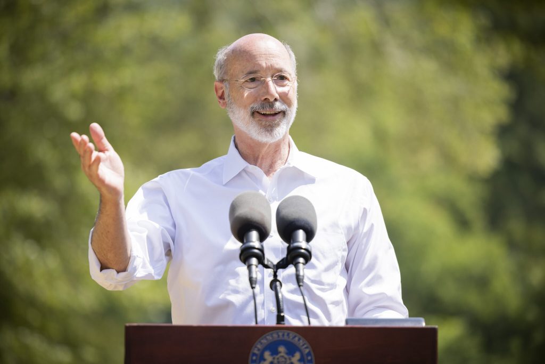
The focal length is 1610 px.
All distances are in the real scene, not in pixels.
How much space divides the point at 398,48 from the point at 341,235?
1573cm

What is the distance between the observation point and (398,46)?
891 inches

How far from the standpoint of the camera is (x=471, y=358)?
29.2 meters

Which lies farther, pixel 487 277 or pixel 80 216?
pixel 487 277

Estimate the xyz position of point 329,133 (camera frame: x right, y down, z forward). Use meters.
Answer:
(0.94, -0.81, 26.77)

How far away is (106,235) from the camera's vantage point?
19.3ft

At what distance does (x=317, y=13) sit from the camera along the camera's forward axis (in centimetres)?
2444

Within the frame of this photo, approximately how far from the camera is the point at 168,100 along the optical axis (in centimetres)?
2561

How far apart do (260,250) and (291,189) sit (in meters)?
1.95

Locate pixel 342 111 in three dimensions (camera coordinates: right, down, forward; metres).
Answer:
(1.33, -1.35, 30.62)

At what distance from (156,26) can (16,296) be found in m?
3.95

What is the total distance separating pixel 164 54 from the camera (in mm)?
26094

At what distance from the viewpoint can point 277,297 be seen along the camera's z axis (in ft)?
17.8

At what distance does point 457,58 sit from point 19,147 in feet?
21.9

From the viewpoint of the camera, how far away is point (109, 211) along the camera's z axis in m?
5.75

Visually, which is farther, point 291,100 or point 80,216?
point 80,216

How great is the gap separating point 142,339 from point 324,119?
2191cm

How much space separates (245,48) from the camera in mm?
7547

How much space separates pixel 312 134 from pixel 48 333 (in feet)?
22.7

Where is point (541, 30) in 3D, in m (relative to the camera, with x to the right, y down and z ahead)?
(4.85, -2.73, 29.02)

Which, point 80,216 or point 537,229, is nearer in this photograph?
point 80,216

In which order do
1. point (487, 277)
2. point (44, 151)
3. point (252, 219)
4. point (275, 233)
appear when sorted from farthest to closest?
1. point (487, 277)
2. point (44, 151)
3. point (275, 233)
4. point (252, 219)

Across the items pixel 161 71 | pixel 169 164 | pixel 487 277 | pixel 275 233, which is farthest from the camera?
pixel 487 277
